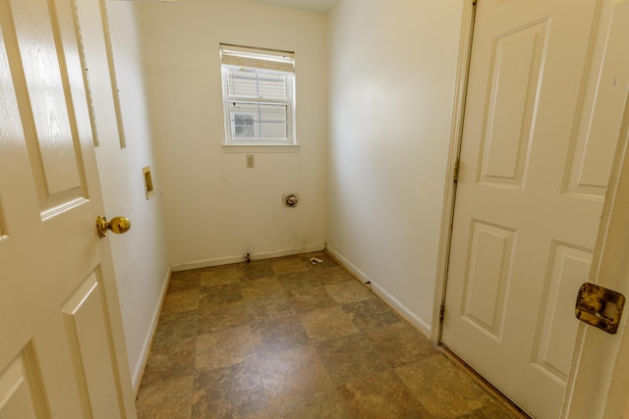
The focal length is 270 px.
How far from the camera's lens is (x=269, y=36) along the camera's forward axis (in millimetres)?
2719

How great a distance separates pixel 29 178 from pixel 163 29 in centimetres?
258

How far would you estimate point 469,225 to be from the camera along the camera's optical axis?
1498 mm

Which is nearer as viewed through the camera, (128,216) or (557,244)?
(557,244)

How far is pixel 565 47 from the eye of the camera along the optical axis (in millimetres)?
1044

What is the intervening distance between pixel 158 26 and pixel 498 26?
2.60 m

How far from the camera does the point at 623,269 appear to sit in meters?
0.38

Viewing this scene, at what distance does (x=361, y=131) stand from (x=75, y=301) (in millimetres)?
2247

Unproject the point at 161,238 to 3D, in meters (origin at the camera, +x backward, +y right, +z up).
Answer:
(-2.48, -1.39, -0.27)

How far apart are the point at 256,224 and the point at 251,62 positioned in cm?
167

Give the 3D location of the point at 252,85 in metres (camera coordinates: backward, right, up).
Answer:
(-2.88, -0.66, 1.30)

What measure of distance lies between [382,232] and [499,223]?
1001mm

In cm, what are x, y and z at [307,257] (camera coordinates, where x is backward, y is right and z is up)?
(-322, -9, -57)

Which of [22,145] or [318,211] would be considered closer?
[22,145]

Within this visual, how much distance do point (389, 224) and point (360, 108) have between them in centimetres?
106

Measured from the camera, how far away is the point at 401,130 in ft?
6.35

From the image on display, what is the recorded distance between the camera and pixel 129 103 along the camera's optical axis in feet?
5.73

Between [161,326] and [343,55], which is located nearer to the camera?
[161,326]

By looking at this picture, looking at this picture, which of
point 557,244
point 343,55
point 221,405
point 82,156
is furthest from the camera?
point 343,55

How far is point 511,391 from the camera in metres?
1.35

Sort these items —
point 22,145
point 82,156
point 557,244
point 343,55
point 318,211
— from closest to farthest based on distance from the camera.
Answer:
1. point 22,145
2. point 82,156
3. point 557,244
4. point 343,55
5. point 318,211

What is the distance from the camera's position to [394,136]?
2.01m

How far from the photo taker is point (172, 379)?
152 cm
